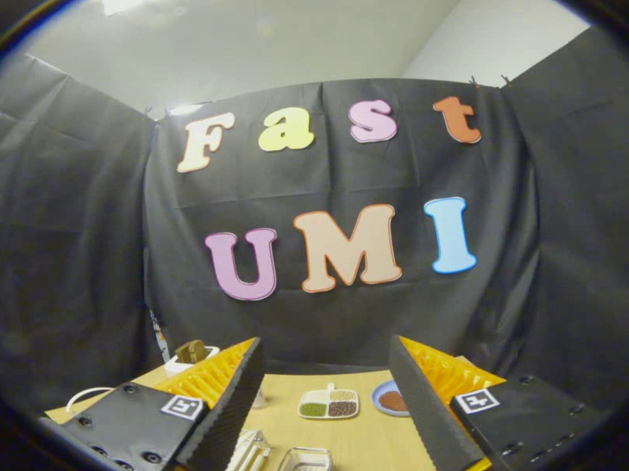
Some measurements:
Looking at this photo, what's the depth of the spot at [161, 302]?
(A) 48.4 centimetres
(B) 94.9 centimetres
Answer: (B)
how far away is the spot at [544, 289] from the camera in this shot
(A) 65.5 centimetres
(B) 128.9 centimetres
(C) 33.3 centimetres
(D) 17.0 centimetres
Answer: (A)
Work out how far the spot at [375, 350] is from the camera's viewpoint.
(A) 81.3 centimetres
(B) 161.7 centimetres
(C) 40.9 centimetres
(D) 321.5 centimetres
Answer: (A)
